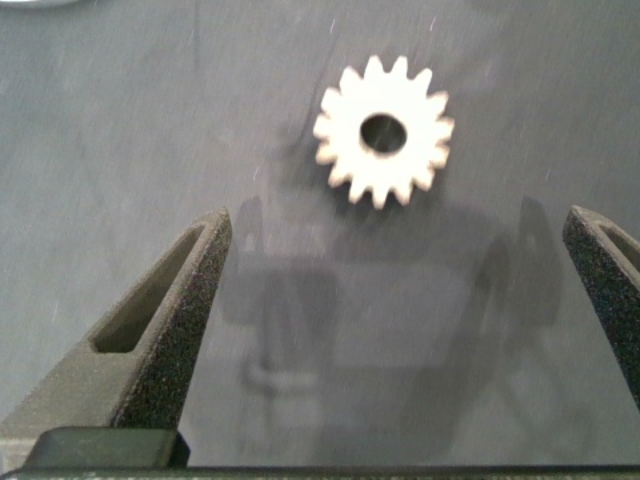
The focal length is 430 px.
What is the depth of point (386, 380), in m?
0.18
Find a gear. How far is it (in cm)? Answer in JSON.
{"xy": [400, 151], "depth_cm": 13.5}
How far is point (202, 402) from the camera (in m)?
0.19
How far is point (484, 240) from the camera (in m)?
0.17
